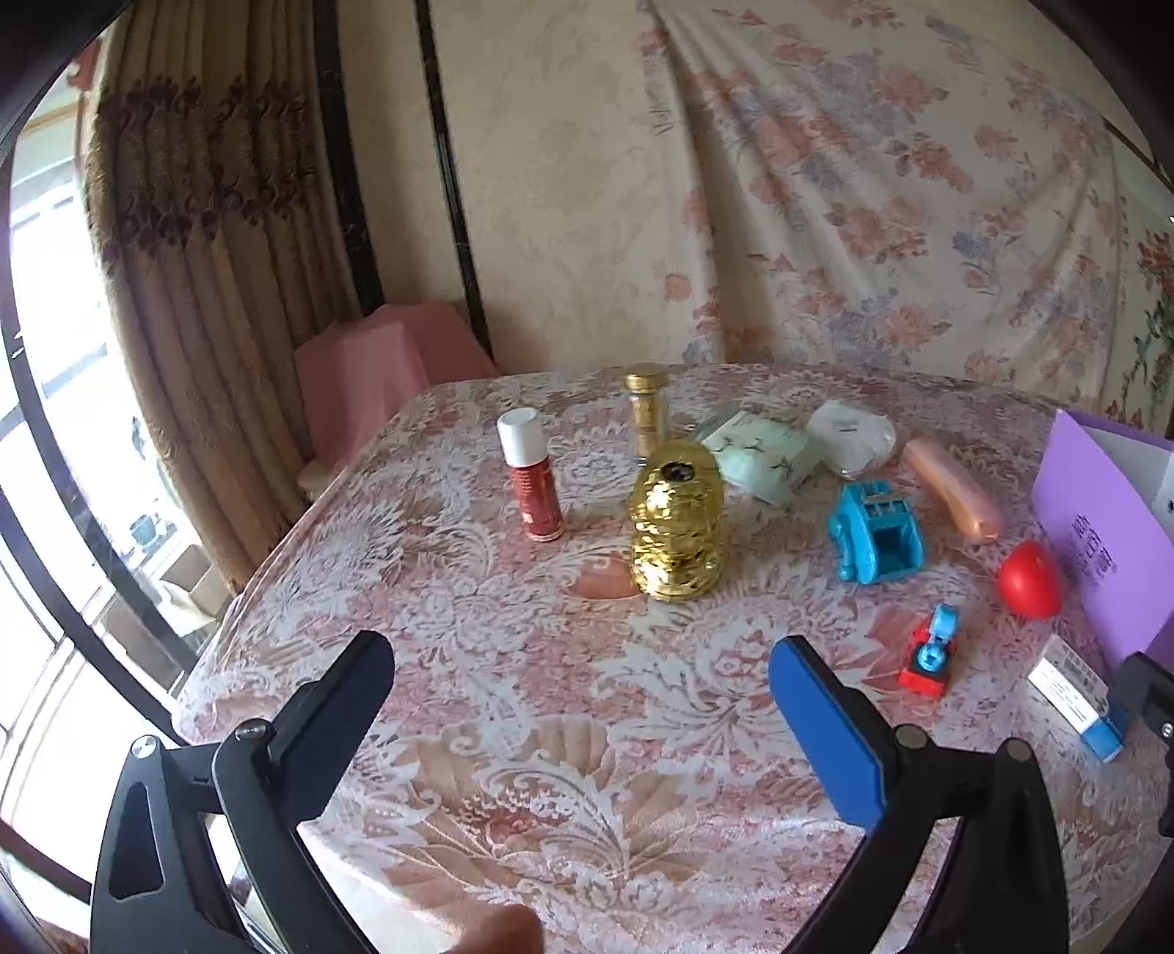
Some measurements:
Prompt: If the box drawn around the blue toy is expanded until it covers the gold-capped jar too, which vertical edge of the box stays where it was, the left or right one?
Response: right

Prompt: Does the blue toy fall inside the right half of the frame?
Response: yes

Prompt: If a robot misplaced the gold-capped jar onto the pink tube's location, which direction in the image fixes it, right or left?
Response: left

Prompt: If a torch held at the camera lights two identical objects, which ends up lit more weakly, the gold ornament or the gold-capped jar?
Response: the gold-capped jar

Prompt: If we keep only the pixel columns to the left of the red bottle @ [529, 478]'s center, is the pink tube's center kept?
Response: no

